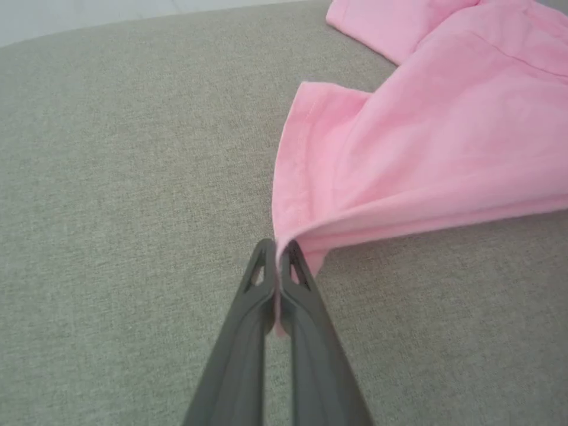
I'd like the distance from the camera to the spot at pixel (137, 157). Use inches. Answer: 7.6 inches
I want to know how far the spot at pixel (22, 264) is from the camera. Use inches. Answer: 6.5 inches
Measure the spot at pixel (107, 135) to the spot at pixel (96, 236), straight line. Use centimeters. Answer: 7.5 centimeters
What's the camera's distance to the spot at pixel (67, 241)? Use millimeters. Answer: 171 millimeters
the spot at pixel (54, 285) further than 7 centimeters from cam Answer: yes
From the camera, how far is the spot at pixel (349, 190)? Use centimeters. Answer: 16.1 centimeters
